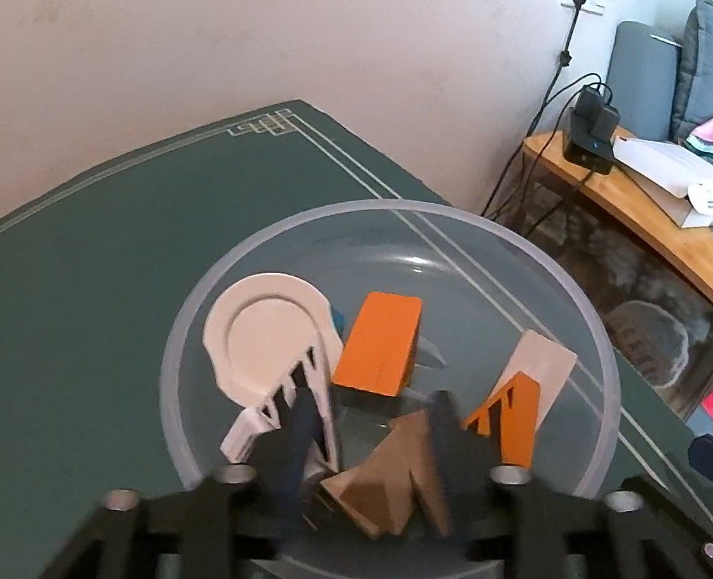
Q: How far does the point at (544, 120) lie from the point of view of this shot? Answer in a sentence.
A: The camera is separated from the point at (544, 120) by 71.4 cm.
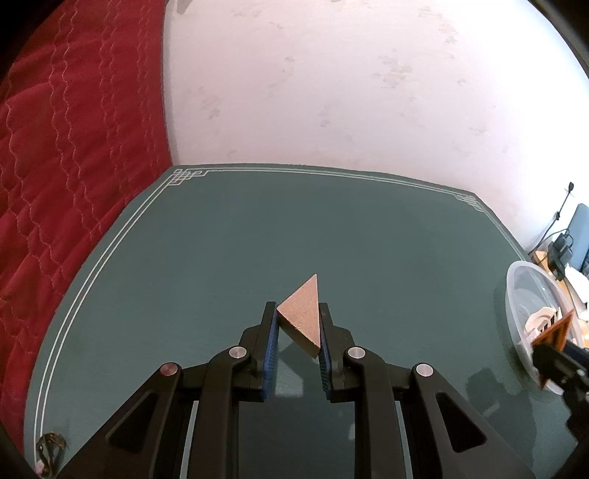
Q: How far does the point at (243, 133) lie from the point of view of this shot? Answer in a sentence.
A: The camera is separated from the point at (243, 133) by 45.1 cm.
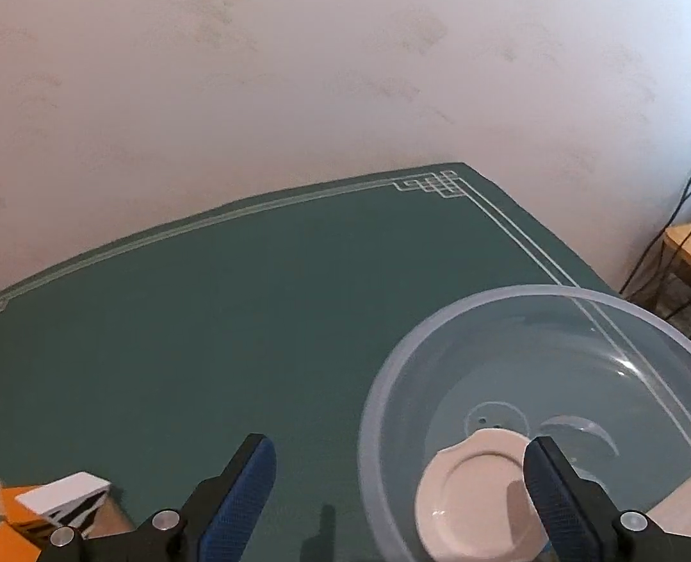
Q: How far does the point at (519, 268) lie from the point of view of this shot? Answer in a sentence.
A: The camera is separated from the point at (519, 268) by 31.2 cm.
